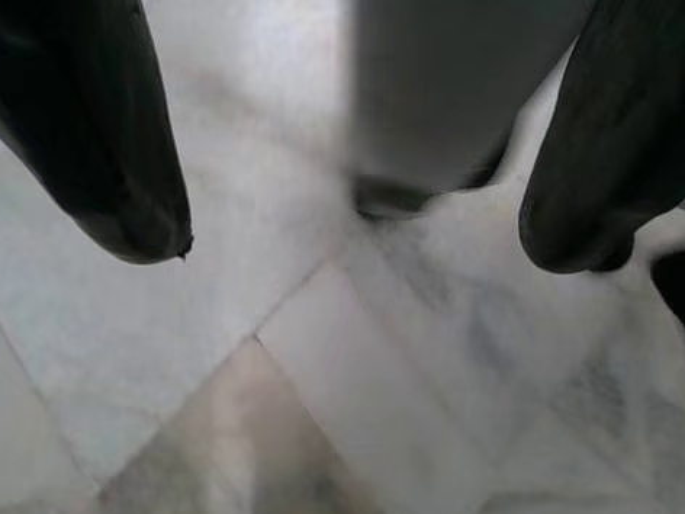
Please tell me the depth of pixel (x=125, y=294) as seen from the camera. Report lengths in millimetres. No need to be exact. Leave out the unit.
600
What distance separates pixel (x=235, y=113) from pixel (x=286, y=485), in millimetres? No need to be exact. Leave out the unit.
392
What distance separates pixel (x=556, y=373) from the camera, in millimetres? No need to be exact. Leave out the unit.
597
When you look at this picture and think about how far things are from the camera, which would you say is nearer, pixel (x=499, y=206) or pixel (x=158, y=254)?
pixel (x=158, y=254)
